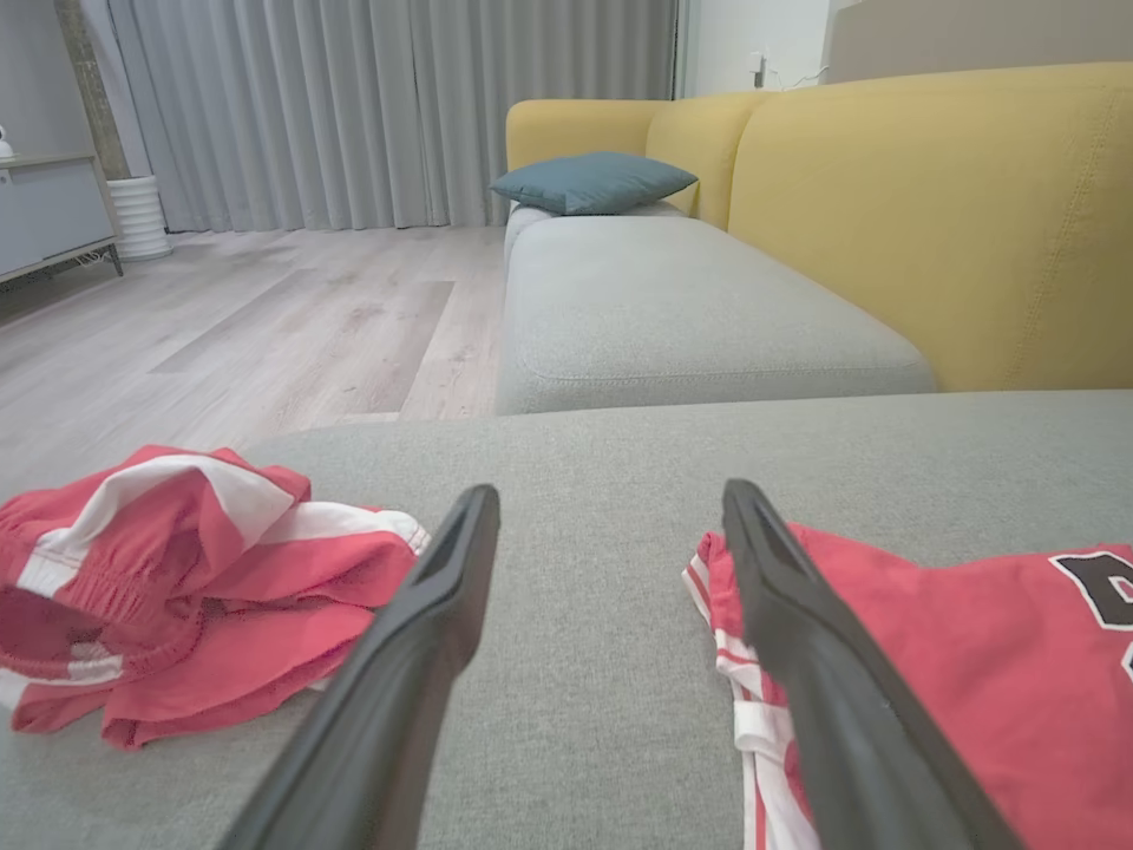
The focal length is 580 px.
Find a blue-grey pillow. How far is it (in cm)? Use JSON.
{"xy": [594, 184], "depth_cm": 164.0}
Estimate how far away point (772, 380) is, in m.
0.69
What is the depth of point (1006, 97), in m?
0.69
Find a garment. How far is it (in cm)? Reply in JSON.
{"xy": [185, 597], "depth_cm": 25.5}
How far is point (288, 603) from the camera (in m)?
0.28
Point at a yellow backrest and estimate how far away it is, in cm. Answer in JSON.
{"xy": [1025, 204], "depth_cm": 64.0}
